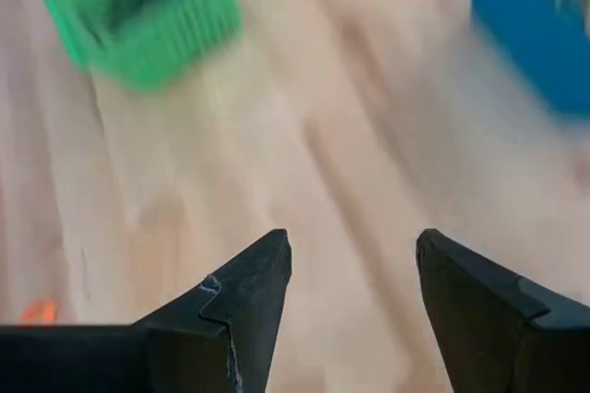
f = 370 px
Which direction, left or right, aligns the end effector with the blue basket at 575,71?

Right.

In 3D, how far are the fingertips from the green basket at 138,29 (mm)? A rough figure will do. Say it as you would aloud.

One hundred ninety-five millimetres.

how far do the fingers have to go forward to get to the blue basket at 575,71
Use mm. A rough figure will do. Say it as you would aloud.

Seventy-three millimetres.

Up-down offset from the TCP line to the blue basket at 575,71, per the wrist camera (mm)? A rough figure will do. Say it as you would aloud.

Up: forty-five millimetres.

